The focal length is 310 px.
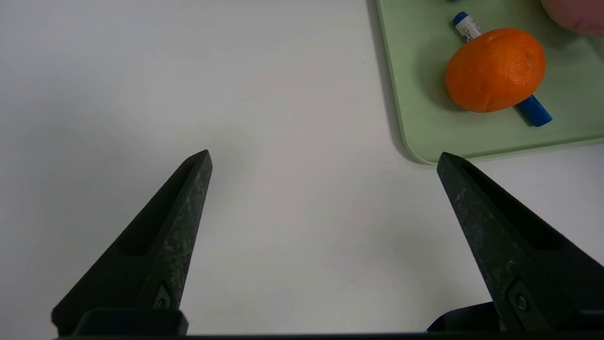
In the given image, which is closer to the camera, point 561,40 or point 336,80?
point 336,80

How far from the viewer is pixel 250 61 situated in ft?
0.995

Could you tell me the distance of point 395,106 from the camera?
0.312 meters

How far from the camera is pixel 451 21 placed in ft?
1.071

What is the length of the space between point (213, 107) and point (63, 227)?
0.173 m

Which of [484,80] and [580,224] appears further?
[580,224]

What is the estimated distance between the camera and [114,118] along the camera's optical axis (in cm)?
28.5

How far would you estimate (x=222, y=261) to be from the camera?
0.280 m

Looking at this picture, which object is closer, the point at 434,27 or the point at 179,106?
the point at 179,106

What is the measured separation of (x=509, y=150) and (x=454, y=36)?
0.442 ft

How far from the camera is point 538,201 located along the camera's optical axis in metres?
0.315

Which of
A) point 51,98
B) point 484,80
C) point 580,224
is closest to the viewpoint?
point 484,80

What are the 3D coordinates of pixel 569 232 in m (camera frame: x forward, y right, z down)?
(0.315, 0.280, 0.063)

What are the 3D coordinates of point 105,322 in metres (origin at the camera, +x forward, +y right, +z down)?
(0.058, -0.037, 0.029)

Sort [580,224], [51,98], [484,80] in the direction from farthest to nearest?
[580,224], [51,98], [484,80]

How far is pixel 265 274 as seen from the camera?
11.11 inches

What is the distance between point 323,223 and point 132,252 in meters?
0.228

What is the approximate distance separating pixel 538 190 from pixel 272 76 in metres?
0.301

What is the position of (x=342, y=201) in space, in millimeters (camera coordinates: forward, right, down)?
(296, 40, 29)

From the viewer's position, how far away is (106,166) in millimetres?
279

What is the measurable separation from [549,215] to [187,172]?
0.368 m

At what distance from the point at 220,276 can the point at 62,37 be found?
273 millimetres

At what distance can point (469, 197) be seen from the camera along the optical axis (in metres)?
0.102
